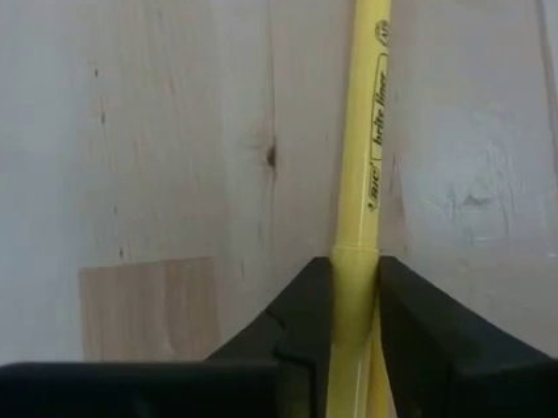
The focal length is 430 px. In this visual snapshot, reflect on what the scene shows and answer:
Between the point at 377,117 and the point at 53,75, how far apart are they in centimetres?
9.0

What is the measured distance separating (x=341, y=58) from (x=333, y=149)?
0.96 inches

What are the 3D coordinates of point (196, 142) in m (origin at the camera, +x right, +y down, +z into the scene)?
(-0.022, -0.018, 0.116)

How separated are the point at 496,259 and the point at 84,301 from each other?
10.9 centimetres

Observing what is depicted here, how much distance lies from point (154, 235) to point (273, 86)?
0.05 meters

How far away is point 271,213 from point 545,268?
0.07 meters

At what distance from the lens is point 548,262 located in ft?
0.34

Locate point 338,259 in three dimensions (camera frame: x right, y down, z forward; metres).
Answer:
(0.014, 0.012, 0.102)

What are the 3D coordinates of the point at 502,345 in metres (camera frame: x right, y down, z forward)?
(0.033, 0.020, 0.062)

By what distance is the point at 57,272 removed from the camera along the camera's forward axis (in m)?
0.12

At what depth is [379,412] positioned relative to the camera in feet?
0.34

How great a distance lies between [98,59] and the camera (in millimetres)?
120

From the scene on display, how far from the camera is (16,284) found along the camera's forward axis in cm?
12.1

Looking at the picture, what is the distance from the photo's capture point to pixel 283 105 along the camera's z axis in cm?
11.4

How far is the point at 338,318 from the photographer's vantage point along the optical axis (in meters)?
0.10

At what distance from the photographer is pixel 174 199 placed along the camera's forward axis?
0.12 m

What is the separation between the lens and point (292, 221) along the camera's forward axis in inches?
4.43
